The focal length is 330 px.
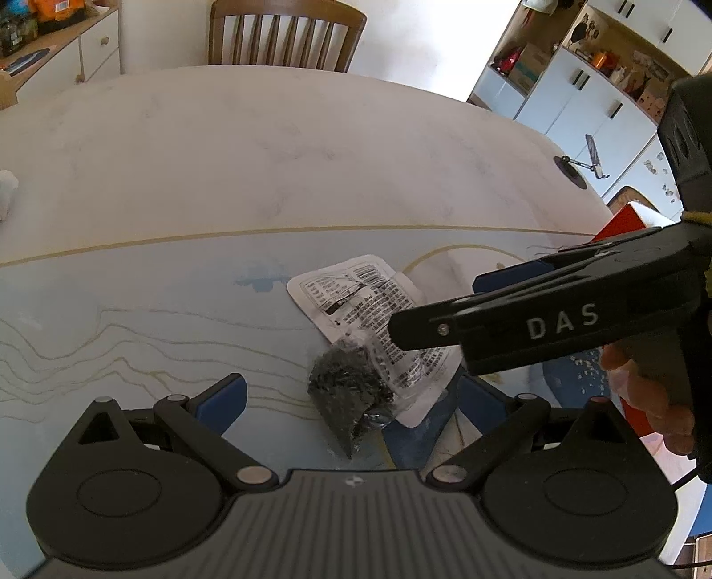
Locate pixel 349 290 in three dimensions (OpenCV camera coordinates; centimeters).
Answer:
(-0.2, -0.4, 20.1)

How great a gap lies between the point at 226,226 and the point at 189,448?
17.5 cm

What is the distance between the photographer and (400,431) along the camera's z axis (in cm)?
17.7

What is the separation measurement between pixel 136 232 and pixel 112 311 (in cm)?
6.2

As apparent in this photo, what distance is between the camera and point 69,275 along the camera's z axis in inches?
6.34

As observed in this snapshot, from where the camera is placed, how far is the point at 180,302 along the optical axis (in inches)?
7.04

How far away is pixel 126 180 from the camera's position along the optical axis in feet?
0.691

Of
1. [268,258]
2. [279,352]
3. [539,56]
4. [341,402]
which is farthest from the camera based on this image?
[539,56]

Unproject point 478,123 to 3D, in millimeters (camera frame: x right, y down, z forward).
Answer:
(193, -269, 442)

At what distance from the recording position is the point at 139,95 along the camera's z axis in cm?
27.2

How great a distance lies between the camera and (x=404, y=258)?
24.4 cm

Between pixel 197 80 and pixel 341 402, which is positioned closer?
pixel 341 402

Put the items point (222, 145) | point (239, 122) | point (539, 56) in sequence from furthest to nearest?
point (539, 56)
point (239, 122)
point (222, 145)

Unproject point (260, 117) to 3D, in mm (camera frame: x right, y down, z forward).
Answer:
(-94, -180, 292)

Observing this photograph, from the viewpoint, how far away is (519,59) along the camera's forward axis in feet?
6.364

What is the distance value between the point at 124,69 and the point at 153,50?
11.5cm

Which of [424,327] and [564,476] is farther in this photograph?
[424,327]

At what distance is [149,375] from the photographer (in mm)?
152

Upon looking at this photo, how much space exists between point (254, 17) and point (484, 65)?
866mm

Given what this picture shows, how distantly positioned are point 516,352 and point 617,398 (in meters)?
0.268

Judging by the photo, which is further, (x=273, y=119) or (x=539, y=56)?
(x=539, y=56)

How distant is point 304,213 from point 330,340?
0.334ft

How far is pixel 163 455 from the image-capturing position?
6.1cm
